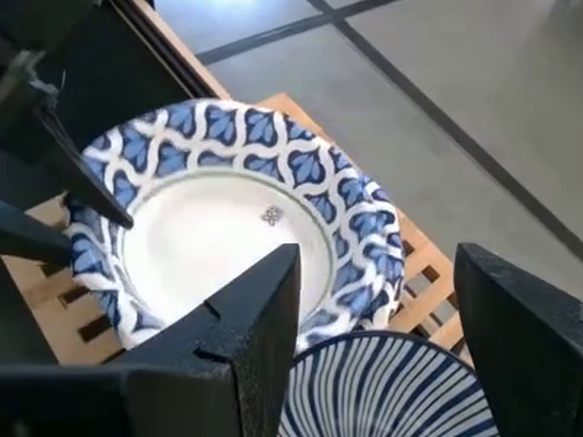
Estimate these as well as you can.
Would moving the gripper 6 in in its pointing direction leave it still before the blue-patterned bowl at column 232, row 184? Yes.
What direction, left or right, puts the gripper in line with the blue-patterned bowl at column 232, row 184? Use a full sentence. Relative to the gripper, the blue-patterned bowl at column 232, row 184 is on the left.
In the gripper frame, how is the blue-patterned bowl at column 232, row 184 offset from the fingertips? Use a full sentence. Using the gripper's own axes, the move from the fingertips to the blue-patterned bowl at column 232, row 184 is 3.7 in to the left, 2.5 in down and 9.0 in forward.
